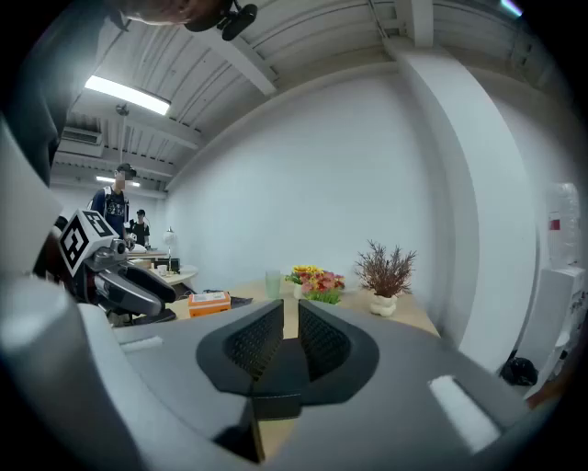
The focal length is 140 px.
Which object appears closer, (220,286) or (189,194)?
(220,286)

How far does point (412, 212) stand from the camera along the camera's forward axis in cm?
70.5

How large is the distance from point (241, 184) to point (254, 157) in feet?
1.14

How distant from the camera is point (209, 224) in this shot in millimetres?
1850

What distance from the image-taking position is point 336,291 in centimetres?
42.5

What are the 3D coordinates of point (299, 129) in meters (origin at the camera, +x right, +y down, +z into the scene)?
(0.051, -1.007, 1.160)

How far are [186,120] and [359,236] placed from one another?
3426 mm

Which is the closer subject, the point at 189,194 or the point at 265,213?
the point at 265,213

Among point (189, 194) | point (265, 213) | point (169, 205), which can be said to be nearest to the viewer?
point (265, 213)

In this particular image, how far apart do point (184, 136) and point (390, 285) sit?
3.57m

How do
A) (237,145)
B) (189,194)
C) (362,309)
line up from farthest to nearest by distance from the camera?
(189,194) > (237,145) > (362,309)

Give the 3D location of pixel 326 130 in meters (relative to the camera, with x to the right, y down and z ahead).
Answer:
(0.282, -0.886, 1.017)

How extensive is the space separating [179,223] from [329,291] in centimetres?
339.9

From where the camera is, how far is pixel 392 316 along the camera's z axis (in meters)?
0.41

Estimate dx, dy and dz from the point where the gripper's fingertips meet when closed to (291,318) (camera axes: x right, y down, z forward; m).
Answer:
(-0.001, 0.273, 0.374)

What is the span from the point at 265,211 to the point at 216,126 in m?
2.20

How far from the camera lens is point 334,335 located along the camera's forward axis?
6.5 centimetres

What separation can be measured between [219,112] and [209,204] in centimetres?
168.8

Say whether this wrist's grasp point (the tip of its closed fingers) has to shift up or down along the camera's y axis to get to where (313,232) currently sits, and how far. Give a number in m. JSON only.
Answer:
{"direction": "up", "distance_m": 0.060}

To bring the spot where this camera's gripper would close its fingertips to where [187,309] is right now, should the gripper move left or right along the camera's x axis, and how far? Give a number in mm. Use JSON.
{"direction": "left", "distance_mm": 445}

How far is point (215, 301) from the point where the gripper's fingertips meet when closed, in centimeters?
49.3

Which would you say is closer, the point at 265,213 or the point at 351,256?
the point at 351,256

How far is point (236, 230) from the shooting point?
1.51 metres

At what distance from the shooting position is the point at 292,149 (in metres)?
1.19

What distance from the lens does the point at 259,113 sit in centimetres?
147.9

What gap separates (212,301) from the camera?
44.7cm

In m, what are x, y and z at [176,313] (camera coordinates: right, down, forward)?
(-0.472, 0.323, 0.415)
